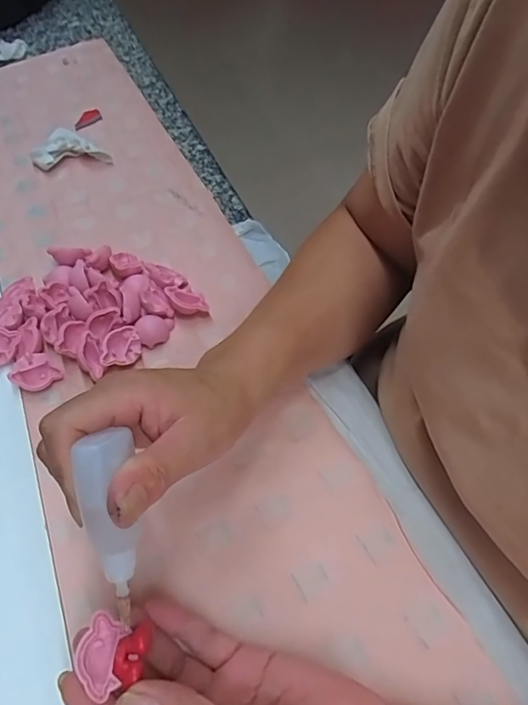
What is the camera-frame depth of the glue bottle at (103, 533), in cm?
20.8
